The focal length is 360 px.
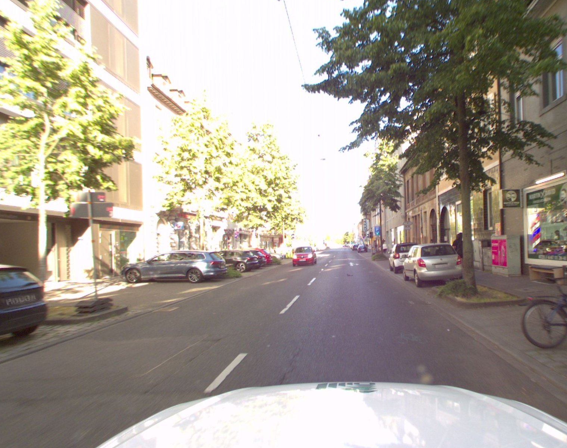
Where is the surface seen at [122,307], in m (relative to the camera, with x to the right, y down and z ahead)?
(-4.02, 2.14, 9.95)

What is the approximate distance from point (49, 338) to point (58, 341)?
0.38 meters

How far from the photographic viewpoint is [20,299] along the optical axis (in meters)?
7.03

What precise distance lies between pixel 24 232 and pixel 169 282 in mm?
8617

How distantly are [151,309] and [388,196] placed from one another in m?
24.0

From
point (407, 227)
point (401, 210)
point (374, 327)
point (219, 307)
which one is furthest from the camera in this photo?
point (401, 210)

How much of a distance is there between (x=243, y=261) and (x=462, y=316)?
58.0ft

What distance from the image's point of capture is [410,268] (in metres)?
13.0

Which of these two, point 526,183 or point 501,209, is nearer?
point 526,183

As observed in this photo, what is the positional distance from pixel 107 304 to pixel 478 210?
611 inches

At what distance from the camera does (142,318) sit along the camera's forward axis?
8904mm

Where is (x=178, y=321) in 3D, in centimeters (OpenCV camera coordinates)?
(-216, 208, 810)

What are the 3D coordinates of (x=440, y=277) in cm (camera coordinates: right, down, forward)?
(539, 179, 1159)

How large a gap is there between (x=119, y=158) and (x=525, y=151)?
1314cm

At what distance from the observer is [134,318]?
9190 millimetres

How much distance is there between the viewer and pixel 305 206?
57.1 meters

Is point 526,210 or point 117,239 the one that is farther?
point 117,239

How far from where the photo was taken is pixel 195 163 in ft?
61.0

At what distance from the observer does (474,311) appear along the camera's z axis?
23.3 feet

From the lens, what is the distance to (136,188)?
78.4 feet

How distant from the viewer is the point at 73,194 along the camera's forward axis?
35.5 feet

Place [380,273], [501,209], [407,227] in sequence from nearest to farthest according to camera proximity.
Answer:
[501,209] → [380,273] → [407,227]
